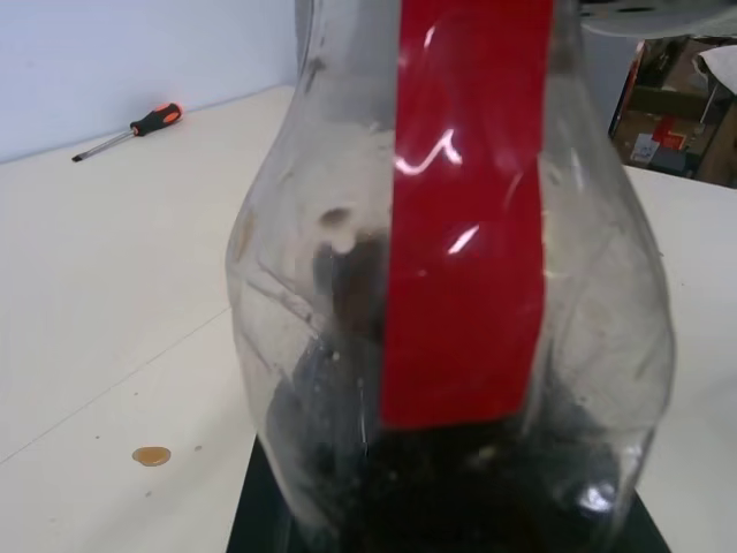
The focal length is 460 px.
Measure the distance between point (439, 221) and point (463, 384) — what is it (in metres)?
0.032

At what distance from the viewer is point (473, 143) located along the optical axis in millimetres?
88

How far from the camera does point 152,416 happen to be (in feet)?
0.853

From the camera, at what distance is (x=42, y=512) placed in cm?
21.6

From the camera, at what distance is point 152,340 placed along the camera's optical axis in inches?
12.11

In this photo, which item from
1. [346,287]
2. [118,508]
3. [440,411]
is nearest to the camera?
[440,411]

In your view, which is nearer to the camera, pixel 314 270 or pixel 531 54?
pixel 531 54

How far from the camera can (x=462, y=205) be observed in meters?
0.090

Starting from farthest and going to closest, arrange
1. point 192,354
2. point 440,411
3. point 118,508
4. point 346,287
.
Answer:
1. point 192,354
2. point 118,508
3. point 346,287
4. point 440,411

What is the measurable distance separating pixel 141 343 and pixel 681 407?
13.70 inches

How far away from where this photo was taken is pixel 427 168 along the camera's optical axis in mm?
91

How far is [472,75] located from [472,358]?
2.12 inches

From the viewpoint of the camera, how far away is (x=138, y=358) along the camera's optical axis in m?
0.294

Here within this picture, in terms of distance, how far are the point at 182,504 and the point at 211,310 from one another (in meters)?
0.145

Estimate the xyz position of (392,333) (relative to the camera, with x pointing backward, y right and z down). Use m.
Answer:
(-0.089, 0.005, 0.010)

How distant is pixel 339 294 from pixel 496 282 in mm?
51

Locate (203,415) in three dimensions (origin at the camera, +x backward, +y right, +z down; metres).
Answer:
(-0.262, -0.095, 0.078)

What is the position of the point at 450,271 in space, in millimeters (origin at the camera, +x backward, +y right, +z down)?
(-90, 17, -2)

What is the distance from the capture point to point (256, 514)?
61mm

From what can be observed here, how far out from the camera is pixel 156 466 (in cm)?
23.6

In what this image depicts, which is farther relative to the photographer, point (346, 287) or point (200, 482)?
point (200, 482)

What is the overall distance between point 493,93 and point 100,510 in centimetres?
24.9

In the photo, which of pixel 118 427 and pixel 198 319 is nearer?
pixel 118 427
